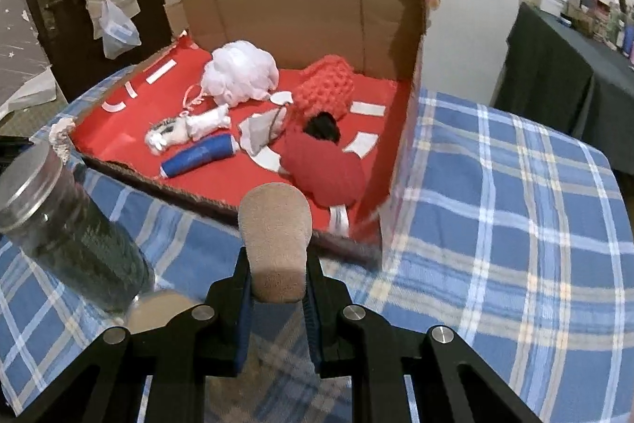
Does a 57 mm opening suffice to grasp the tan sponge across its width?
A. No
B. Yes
B
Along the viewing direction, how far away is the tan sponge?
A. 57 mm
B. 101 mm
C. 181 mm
B
